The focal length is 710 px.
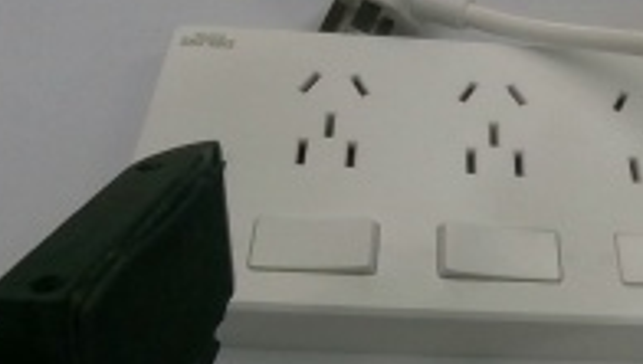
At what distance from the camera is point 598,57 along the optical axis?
200 millimetres

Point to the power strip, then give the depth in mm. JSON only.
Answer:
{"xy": [480, 195], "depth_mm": 177}

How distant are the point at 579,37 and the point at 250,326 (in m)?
0.12

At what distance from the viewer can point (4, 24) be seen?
0.25 meters

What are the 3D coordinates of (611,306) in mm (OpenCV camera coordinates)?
(68, 29, 160)

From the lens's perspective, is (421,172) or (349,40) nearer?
(421,172)

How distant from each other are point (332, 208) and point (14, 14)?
0.466 ft

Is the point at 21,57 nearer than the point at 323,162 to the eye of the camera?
No

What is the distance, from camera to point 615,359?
17.4 cm

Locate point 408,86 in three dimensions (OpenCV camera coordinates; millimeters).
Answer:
(25, -27, 197)

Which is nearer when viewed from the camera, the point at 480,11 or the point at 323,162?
the point at 323,162

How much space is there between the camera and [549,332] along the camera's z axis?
0.17 meters

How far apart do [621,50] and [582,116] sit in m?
0.02

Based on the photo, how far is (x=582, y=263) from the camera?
0.17 metres

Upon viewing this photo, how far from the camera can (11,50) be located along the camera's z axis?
243 mm

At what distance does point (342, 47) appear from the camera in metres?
0.21

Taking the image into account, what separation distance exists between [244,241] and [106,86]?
8.8 cm

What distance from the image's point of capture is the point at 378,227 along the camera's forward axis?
0.17 meters
